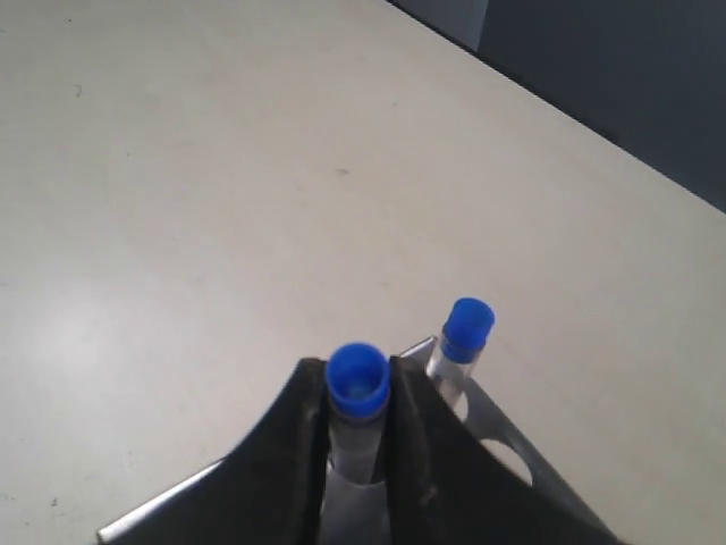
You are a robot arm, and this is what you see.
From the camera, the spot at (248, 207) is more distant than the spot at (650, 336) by 4.8 cm.
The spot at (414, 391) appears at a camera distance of 9.9 cm.
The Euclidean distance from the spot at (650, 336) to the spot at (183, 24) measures 45.4 cm.
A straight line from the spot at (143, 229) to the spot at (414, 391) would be 26.8 cm long.
